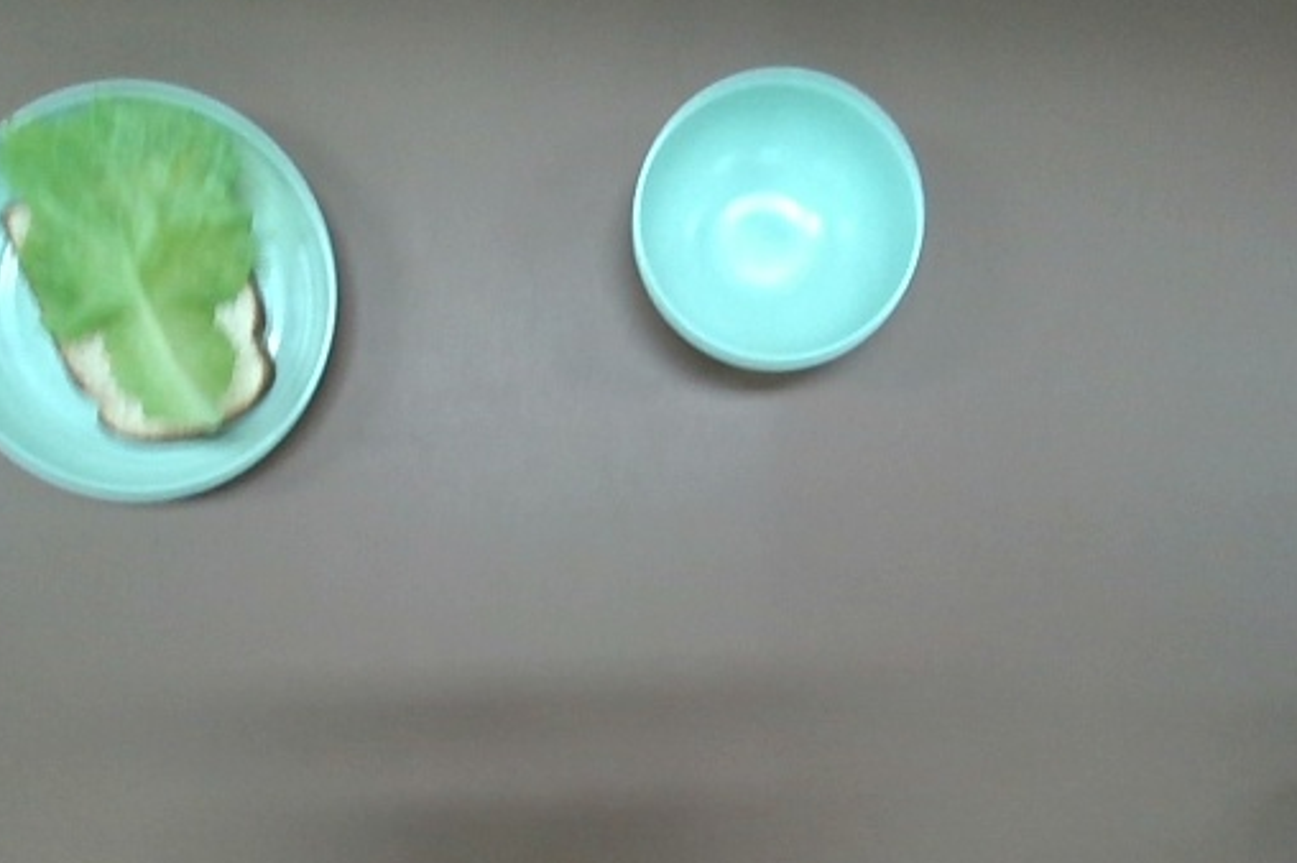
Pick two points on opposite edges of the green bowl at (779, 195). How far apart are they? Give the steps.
True size ≈ 13.5 cm
Edges: (634, 218), (922, 218)
Apparent size = 922 − 634 = 288 px
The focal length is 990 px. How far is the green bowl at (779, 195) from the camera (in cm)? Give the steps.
Depth = focal length × true size ÷ apparent size = 990 × 13.5 ÷ 288 = 46.4 cm
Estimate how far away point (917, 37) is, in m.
0.51
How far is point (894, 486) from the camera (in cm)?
52.2
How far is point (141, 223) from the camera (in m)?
0.47
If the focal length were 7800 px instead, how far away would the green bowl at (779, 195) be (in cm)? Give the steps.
Depth = focal length × true size ÷ apparent size = 7800 × 13.5 ÷ 288 = 365.6 cm
